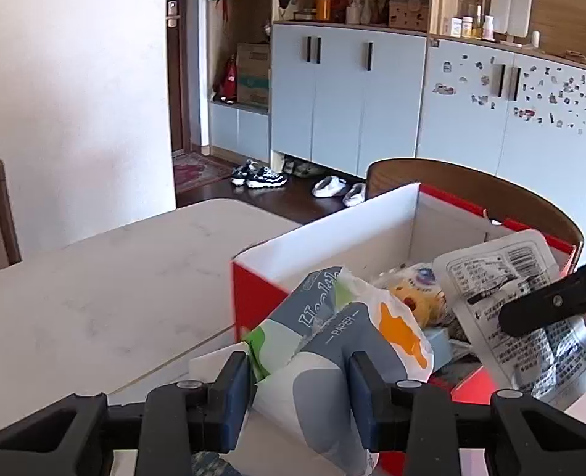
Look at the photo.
Judging by depth only, is the point at (76, 291) nearer to the viewer than the point at (345, 317)?
No.

Estimate the camera's range to the point at (41, 187).
114.3 centimetres.

Please report the distance between the lens and the point at (131, 18).
115.9 centimetres.

Between the point at (343, 150) and the point at (349, 404), which is nearer the lens?
The point at (349, 404).

